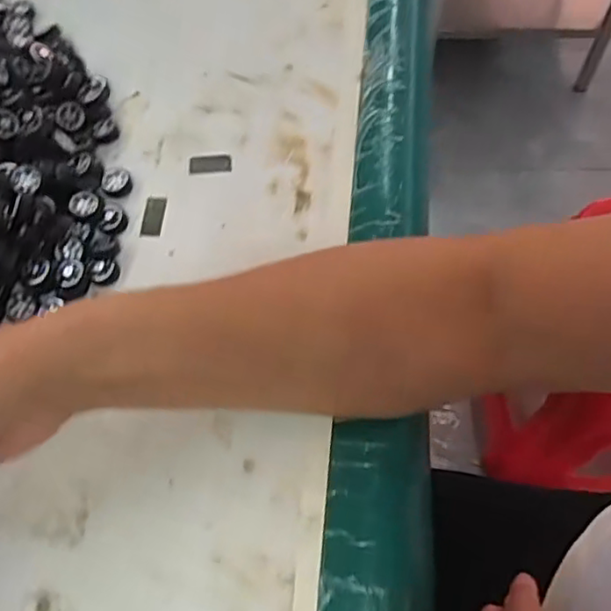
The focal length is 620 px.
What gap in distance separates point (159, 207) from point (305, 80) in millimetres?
134

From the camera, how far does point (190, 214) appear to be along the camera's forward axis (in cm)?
38.9

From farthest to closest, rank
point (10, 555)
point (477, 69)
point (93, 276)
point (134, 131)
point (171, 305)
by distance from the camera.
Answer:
point (477, 69), point (134, 131), point (93, 276), point (10, 555), point (171, 305)

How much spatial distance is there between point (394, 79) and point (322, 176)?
9.0 centimetres

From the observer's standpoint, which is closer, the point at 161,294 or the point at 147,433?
the point at 161,294

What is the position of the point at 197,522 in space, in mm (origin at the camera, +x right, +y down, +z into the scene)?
(-55, 112, 319)

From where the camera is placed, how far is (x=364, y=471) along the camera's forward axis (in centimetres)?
32.1

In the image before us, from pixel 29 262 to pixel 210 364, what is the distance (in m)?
0.141

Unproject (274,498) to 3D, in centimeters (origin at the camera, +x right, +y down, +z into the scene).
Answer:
(-1.6, 9.9, 31.8)

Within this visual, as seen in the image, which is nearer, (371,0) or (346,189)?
(346,189)

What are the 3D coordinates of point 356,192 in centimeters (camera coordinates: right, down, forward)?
(3.2, -7.1, 38.8)

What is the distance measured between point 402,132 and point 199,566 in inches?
11.18

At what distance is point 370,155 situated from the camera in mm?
396

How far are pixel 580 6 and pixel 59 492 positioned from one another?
59.88 inches

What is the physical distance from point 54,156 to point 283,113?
14.8cm

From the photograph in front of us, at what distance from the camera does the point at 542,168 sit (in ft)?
4.321

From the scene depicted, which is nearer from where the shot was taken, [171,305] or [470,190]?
[171,305]

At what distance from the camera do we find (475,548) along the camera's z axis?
0.492m

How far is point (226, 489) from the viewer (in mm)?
323

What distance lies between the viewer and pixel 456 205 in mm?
1279

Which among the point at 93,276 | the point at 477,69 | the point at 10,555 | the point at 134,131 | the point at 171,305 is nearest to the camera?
the point at 171,305

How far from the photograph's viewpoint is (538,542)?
1.584 ft

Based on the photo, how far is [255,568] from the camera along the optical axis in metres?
0.306
